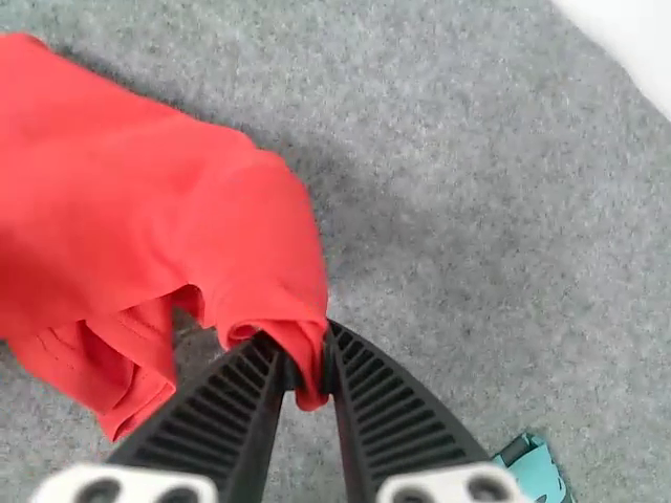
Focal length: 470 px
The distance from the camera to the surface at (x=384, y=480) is 7.9 cm.
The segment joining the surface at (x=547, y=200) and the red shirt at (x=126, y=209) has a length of 26.3 cm.
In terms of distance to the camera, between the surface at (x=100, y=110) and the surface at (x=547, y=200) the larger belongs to the surface at (x=547, y=200).
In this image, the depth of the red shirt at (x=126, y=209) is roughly 20.3 cm.
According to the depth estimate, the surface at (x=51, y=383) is 22.1 cm from the camera.
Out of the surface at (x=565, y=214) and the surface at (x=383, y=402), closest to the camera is the surface at (x=383, y=402).
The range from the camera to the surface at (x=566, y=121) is 32.6 cm.
